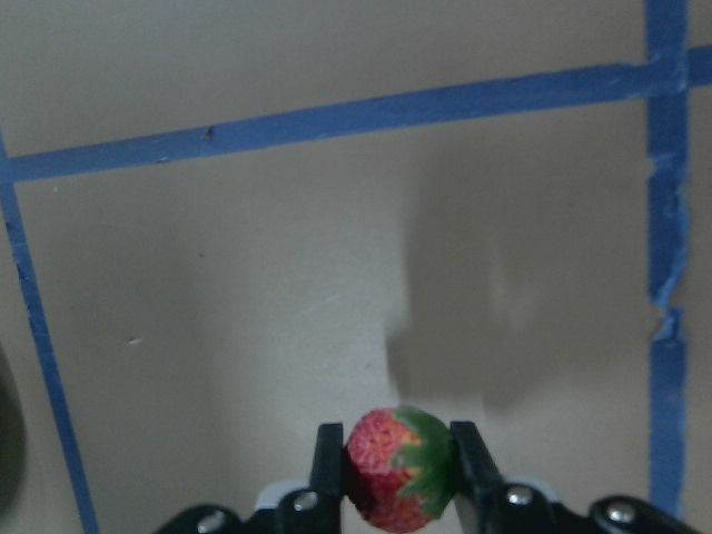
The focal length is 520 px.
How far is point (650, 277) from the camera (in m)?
0.14
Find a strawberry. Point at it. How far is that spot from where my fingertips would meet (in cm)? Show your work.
Where the fingertips would meet: pixel (396, 454), depth ≈ 16.0 cm
Strawberry: pixel (398, 447), depth ≈ 13.4 cm
Ahead = object depth - fingertip depth = 13.4 - 16.0 = -2.6 cm
Right of the fingertips ≈ -0.1 cm
Down from the fingertips ≈ -1.1 cm
Straight-line distance = sqrt(ahead^2 + right^2 + down^2) = sqrt((-2.6)^2 + (-0.1)^2 + (-1.1)^2) = 2.8 cm
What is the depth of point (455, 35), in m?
0.15
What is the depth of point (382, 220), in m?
0.17
